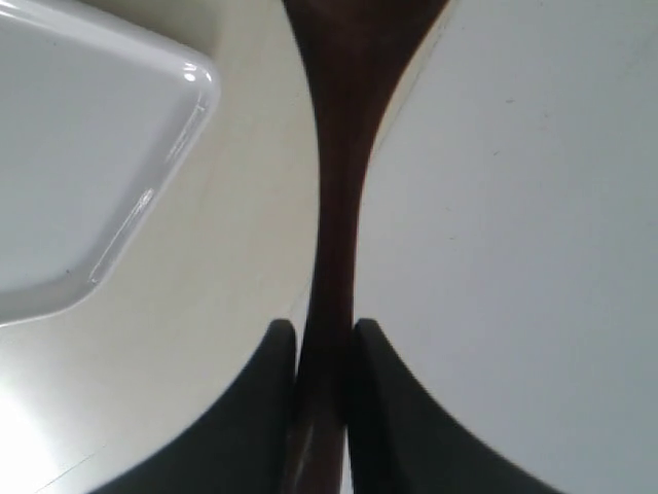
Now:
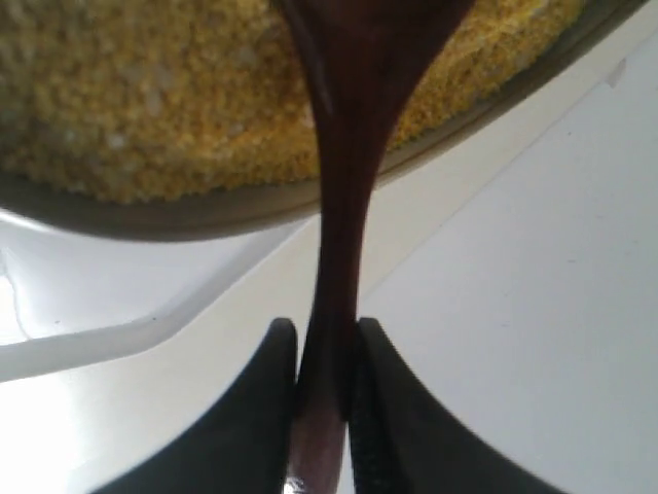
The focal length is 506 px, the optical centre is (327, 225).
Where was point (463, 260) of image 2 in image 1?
[403, 186]
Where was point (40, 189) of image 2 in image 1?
moved
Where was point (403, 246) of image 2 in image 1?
hidden
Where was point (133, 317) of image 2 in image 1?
[43, 269]
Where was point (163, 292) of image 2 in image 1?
[67, 236]
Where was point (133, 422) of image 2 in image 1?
[111, 416]
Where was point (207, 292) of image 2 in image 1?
[120, 235]
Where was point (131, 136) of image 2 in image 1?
moved
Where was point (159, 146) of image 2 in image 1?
out of view
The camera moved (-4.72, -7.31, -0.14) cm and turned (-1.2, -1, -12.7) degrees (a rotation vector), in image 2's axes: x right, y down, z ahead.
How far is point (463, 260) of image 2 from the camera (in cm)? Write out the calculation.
In image 1: (403, 186)
Lens distortion: small
With the camera's turn undone = (403, 186) rotated by (1.2, 1, 12.7) degrees = (420, 194)
Shift in y = 194 − 260 = -66 px
Pixels from centre = 194 − 225 = -31 px
Depth = (focal length × move down − pixels from centre × move ahead) / shift = (506 × (-7.31) − (-31) × (-0.14)) / (-66) = (-3698.86 − 4.34) / (-66) = -3703.2 / (-66) = 56.1 cm
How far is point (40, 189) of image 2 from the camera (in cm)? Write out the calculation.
In image 1: it moved, so can't triangulate
Depth ≈ 7.6 cm
